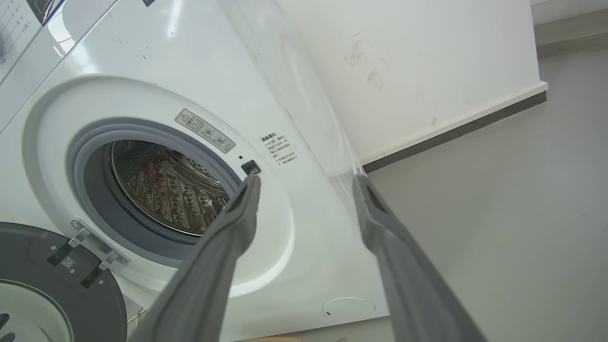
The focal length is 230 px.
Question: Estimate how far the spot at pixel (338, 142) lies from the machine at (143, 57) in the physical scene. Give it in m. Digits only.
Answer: 0.426

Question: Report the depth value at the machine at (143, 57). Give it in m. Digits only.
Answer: 0.266

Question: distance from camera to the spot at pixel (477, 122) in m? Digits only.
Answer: 0.861

